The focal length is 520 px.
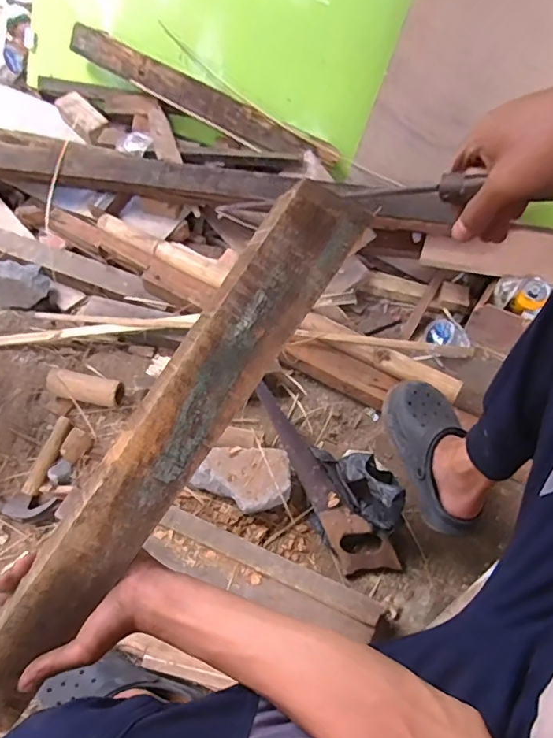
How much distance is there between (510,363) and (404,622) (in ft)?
1.484

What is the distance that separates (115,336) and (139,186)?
1.077ft

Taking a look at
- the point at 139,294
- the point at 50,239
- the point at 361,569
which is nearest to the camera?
the point at 361,569

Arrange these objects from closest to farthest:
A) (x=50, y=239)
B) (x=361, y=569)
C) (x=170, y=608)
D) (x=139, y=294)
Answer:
1. (x=170, y=608)
2. (x=361, y=569)
3. (x=139, y=294)
4. (x=50, y=239)

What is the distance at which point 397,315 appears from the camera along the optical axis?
1218mm

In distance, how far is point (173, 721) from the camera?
11.92 inches

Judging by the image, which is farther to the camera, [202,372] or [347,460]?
[347,460]

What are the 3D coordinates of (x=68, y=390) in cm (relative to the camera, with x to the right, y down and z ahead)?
(-39.6, 5.6, 101.2)

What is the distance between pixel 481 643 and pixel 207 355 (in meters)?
0.333

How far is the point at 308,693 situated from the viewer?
0.334 m

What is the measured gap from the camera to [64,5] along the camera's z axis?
4.854ft

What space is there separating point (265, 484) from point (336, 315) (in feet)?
1.358

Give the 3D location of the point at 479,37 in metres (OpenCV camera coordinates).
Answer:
(0.381, -0.587, 1.152)

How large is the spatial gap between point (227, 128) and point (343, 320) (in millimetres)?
551

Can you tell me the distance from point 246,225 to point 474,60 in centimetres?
53.5

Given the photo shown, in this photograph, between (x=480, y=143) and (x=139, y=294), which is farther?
(x=139, y=294)

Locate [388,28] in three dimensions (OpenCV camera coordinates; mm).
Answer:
(253, -724, 1390)

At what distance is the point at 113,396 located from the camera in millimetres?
1019

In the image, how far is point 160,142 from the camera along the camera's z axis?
134.1cm

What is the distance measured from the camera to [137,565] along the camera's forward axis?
413mm

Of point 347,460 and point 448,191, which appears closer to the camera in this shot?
point 448,191

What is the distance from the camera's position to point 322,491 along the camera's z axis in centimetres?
88.7

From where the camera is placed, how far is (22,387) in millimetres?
1052
